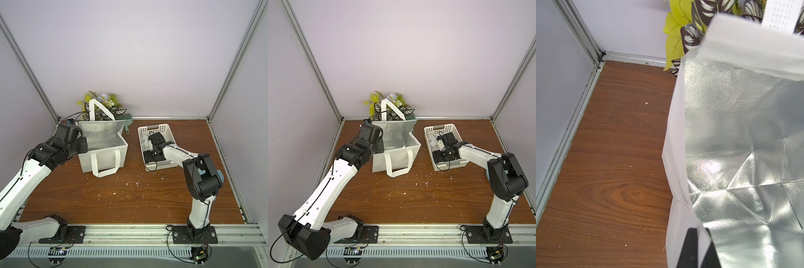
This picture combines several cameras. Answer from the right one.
The z-distance from the camera to the spot at pixel (545, 126) is 442 millimeters.
The z-distance from the camera to the spot at pixel (647, 20) is 454 millimeters.
The z-distance from the camera to the spot at pixel (705, 11) is 185 millimeters.
The z-distance from the camera to the spot at pixel (552, 248) is 335 millimeters.
The z-distance from the camera to the spot at pixel (642, 103) is 466 millimeters.
The z-distance from the camera to the spot at pixel (611, 212) is 349 millimeters.
Looking through the camera, the spot at pixel (632, 53) is about 554 millimeters away.
